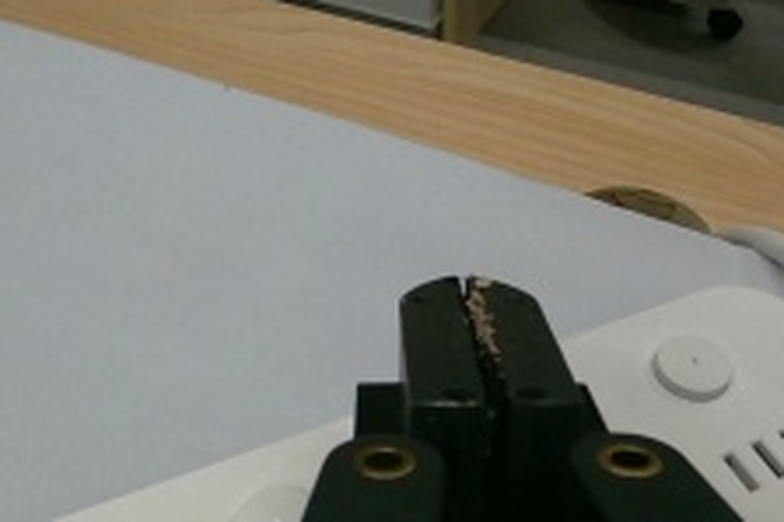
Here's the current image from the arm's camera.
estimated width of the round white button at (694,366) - 1.3 centimetres
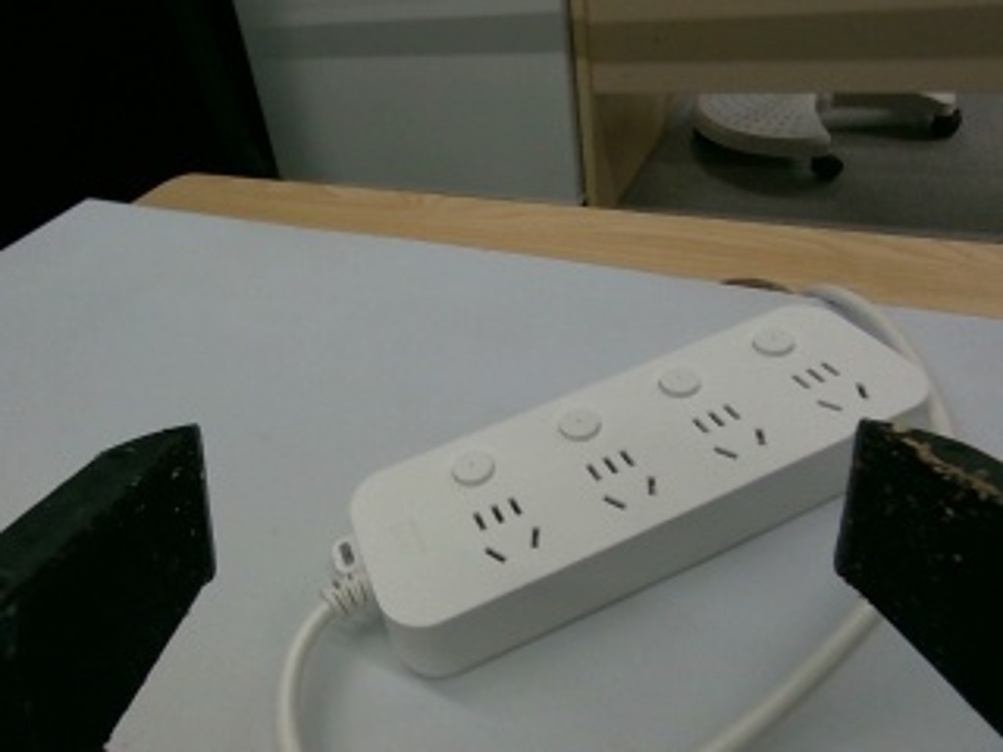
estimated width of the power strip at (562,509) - 6.7 centimetres
